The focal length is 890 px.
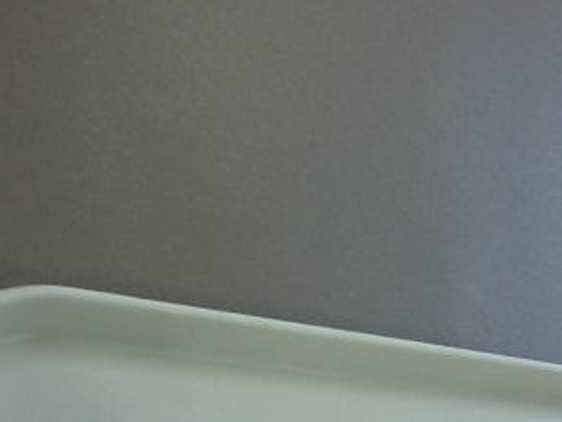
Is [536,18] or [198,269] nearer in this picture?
[198,269]

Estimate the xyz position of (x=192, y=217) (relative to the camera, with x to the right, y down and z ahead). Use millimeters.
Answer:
(-22, 2, 225)

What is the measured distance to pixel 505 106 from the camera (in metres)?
0.295

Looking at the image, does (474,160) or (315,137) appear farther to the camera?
(474,160)

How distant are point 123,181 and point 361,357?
0.245 ft

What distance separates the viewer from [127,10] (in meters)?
0.234

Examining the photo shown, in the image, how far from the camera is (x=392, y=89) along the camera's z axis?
27.2cm

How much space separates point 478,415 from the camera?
0.247 metres

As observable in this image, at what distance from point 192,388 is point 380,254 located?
7.1cm

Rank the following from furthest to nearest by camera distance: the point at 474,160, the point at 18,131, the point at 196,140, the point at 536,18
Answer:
the point at 536,18 > the point at 474,160 > the point at 196,140 > the point at 18,131

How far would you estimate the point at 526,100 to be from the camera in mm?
301

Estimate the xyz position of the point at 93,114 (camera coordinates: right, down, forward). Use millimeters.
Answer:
(-45, -23, 221)

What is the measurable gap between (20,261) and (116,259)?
0.022m

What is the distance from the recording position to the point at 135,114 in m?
0.226

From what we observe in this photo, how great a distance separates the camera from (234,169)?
0.772 ft

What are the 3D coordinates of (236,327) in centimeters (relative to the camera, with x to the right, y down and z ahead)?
(-1.0, 2.7, 21.0)

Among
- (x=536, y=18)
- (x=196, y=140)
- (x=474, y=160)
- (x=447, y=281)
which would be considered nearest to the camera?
(x=196, y=140)

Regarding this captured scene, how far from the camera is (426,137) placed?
10.74 inches

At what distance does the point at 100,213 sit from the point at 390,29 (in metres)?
0.116

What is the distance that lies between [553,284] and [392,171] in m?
0.067

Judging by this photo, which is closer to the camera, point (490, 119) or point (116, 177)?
point (116, 177)

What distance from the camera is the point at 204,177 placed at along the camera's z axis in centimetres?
23.0
